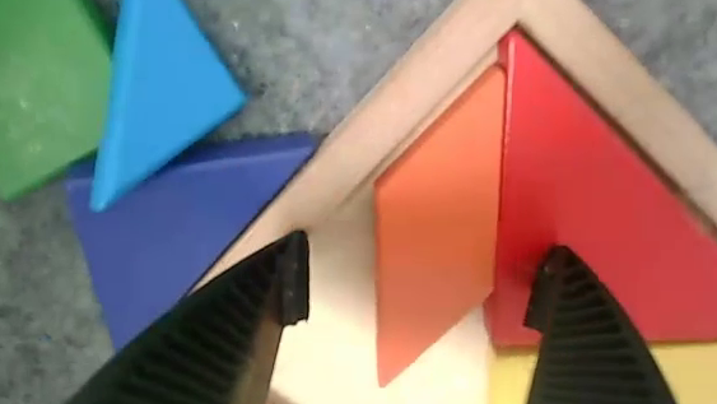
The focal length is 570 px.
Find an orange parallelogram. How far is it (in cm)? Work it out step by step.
Pixel: (434, 223)
Endpoints: (375, 220), (496, 230)
Size in pixels = √((496 - 375)² + (230 - 220)²) = 121 px
True size ≈ 2.7 cm
Depth = focal length × true size / size in pixels = 570 × 2.7 / 121 = 12.7 cm
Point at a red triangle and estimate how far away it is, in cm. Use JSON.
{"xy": [601, 198], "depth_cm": 12.4}
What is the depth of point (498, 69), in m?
0.116
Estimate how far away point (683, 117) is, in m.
0.120
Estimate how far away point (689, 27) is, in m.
0.116
